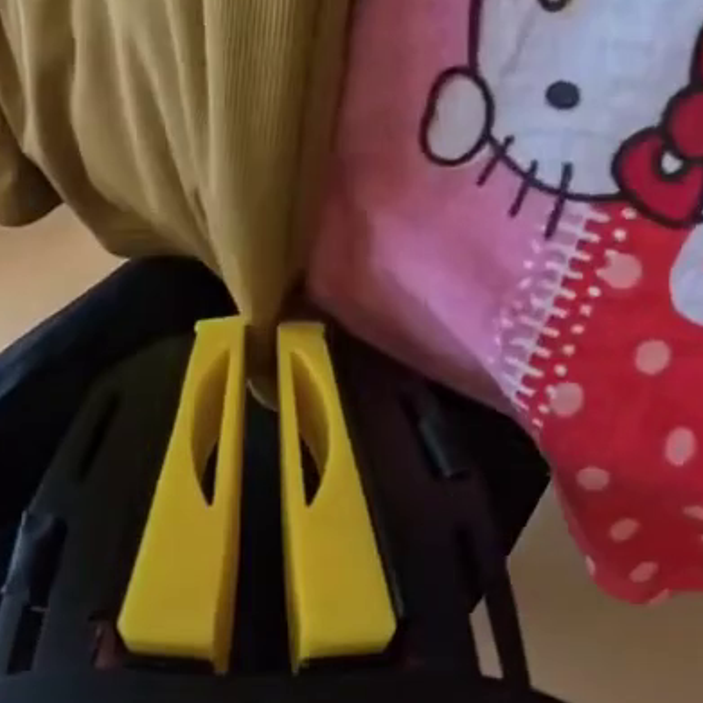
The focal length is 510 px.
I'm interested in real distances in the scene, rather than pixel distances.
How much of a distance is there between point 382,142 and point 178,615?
3.71 inches

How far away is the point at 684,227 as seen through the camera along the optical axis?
7.4 cm

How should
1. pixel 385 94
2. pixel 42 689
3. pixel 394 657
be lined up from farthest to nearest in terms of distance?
pixel 385 94 > pixel 394 657 > pixel 42 689

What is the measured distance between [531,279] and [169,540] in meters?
0.079

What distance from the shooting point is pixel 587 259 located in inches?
3.46

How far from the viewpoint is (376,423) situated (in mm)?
93

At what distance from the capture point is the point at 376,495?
81 mm

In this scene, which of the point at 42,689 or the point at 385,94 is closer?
the point at 42,689

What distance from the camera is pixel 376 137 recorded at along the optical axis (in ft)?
0.336

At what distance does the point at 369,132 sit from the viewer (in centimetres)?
10.3

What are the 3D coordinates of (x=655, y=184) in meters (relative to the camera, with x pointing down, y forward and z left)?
(-0.026, 0.074, -0.050)

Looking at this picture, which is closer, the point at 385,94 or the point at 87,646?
the point at 87,646

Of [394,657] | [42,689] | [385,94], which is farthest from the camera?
[385,94]

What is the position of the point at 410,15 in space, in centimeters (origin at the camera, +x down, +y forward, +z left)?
(-6.1, 8.2, -1.3)

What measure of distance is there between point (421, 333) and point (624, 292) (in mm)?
48

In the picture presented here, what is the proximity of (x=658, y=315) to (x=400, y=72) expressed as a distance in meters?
0.065

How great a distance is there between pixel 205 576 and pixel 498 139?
0.087 meters

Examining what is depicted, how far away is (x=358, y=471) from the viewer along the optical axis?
3.31 inches

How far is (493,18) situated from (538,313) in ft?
0.179

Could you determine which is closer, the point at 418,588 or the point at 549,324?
the point at 418,588

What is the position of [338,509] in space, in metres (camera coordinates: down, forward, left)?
(0.025, 0.077, 0.001)

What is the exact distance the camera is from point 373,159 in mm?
105

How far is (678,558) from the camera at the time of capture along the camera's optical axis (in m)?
0.108
